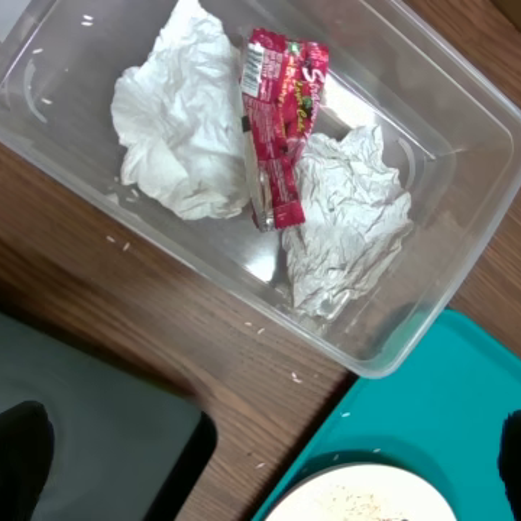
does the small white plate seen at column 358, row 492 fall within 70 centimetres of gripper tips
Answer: yep
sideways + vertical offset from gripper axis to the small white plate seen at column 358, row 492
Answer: 6.7 centimetres to the right; 27.2 centimetres down
